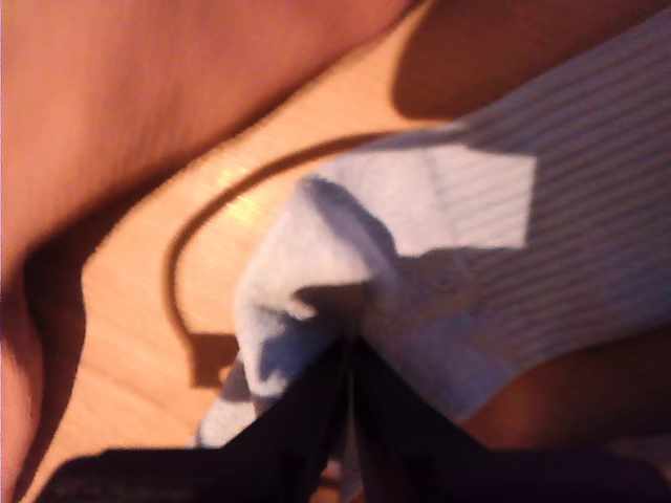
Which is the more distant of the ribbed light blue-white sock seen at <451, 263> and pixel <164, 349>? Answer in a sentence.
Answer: The farther one is pixel <164, 349>.
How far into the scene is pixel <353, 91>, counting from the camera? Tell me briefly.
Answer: Somewhere near 4.8 in.
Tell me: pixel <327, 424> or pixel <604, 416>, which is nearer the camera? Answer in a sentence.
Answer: That's pixel <327, 424>.
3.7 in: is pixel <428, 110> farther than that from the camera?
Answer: yes
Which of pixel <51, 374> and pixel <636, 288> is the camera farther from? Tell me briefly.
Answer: Pixel <51, 374>, by depth.
